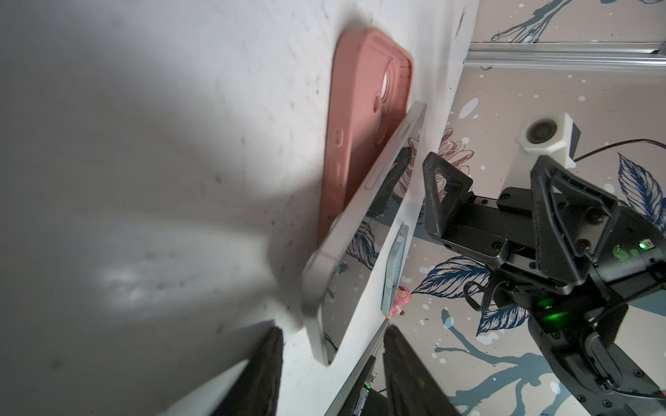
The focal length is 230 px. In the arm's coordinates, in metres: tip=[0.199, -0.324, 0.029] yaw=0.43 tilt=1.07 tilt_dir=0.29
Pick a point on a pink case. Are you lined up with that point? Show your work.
Pink case: pixel (373, 65)
Spot straight below the gripper: (289, 315)
Gap right in the picture ≈ 0.068 m
Gap up in the picture ≈ 0.084 m
Picture right, in the arm's axes = (cos(yaw), sin(yaw)) = (cos(0.43), sin(0.43)) = (0.909, 0.417)
Picture up, in the arm's axes = (-sin(yaw), cos(yaw)) = (-0.417, 0.909)
Move = gap right * picture right + gap up * picture up = 0.068 * (0.909, 0.417) + 0.084 * (-0.417, 0.909) = (0.027, 0.105) m
New position = tip + move = (0.199, -0.324) + (0.027, 0.105) = (0.226, -0.219) m
Distance to move = sqrt(0.027^2 + 0.105^2) = 0.108 m
Lined up (within 0.02 m)? 0.108 >= 0.02, so no
